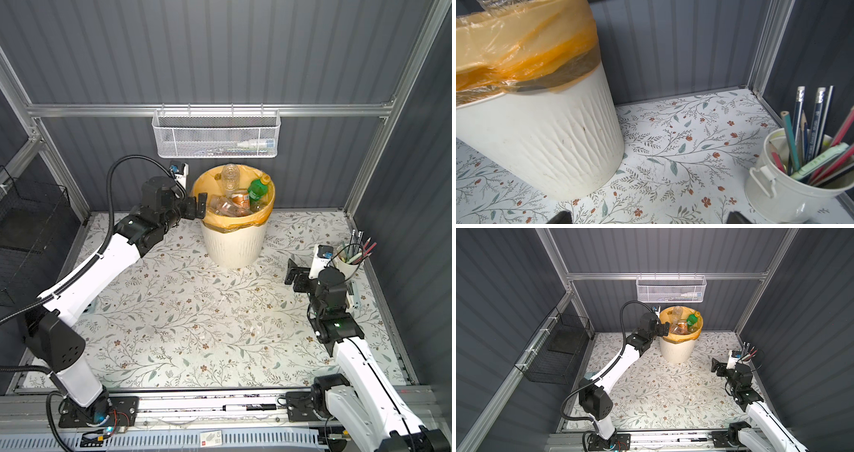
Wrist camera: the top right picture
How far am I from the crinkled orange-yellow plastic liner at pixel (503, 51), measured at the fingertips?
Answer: 18.4cm.
